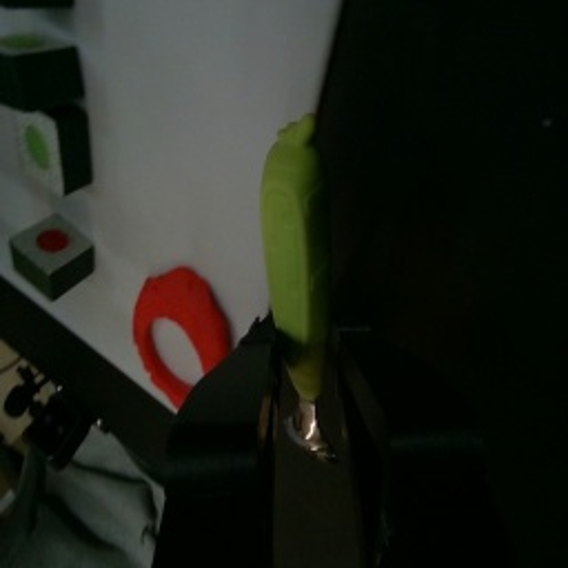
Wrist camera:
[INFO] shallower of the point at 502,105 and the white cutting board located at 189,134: the point at 502,105
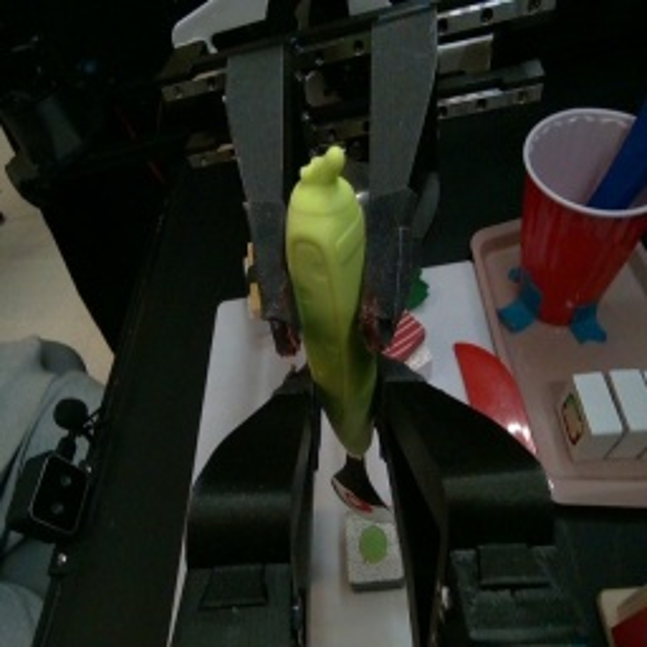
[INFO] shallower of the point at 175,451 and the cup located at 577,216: the cup located at 577,216
